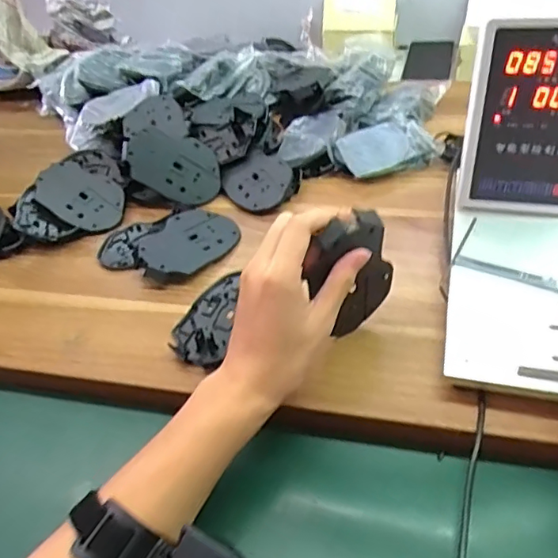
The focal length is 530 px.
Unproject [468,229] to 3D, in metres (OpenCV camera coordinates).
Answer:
(0.179, -0.046, 0.502)

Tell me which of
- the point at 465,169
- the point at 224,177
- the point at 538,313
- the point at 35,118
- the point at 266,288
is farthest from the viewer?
the point at 35,118

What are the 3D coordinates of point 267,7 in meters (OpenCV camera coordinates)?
(-0.025, -0.560, 1.088)

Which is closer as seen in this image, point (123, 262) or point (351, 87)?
point (123, 262)

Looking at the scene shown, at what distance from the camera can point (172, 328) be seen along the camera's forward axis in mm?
472

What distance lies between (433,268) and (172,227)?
10.61 inches

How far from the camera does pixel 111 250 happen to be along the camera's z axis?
1.863ft

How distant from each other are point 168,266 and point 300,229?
198mm

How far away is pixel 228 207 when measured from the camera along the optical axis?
0.606 m

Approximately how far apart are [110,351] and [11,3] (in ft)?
2.799

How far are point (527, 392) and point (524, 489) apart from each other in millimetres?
67

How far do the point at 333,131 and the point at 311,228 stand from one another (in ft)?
1.042

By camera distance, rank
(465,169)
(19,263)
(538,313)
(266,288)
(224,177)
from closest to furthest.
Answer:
(266,288), (538,313), (465,169), (19,263), (224,177)

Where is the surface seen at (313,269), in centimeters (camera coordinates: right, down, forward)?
(2.4, -0.7, 38.0)

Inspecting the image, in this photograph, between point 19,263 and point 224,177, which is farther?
point 224,177

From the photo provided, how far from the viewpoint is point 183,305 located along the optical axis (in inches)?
19.54

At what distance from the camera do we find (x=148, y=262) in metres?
0.515

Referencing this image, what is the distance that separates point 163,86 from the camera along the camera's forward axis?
2.497 feet

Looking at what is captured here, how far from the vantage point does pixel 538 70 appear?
16.81 inches

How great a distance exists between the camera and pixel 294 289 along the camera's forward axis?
35.7 centimetres

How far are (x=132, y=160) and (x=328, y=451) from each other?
1.297 ft

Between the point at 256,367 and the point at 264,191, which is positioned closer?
the point at 256,367

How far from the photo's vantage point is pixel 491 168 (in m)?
0.490
